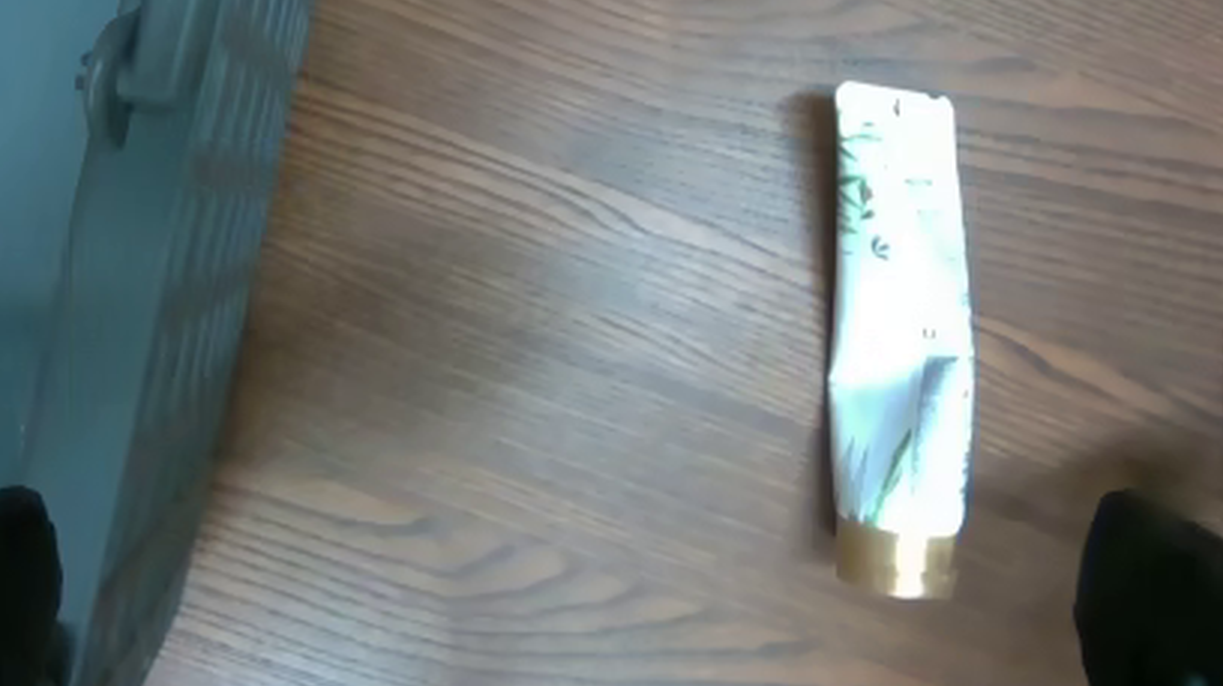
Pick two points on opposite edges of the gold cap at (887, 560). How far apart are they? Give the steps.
Physical span ≈ 4.6 cm
Edges: (839, 552), (954, 572)
Apparent span = √((954 - 839)² + (572 - 552)²) = 117 px
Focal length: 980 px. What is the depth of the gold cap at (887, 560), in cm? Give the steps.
Distance from the camera = focal length · physical span / apparent span = 980 · 4.6 / 117 = 38.5 cm
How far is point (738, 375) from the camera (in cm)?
43.5
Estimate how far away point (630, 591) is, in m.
0.430
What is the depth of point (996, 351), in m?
0.443
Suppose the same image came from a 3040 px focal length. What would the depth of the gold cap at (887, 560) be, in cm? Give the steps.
Distance from the camera = focal length · physical span / apparent span = 3040 · 4.6 / 117 = 119.5 cm
